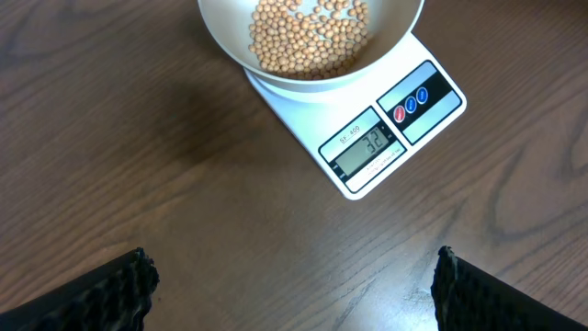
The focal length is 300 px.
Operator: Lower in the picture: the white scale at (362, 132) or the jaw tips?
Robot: the jaw tips
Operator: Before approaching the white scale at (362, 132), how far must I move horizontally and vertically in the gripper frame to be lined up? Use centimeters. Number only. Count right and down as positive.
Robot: 6.3, 2.6
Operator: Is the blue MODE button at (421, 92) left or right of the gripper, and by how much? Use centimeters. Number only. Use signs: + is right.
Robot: 12.1
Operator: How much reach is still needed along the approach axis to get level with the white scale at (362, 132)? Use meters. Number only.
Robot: 0.200
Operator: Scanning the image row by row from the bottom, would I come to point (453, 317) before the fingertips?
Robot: yes
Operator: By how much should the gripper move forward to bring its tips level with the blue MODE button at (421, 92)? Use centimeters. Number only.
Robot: 22.1
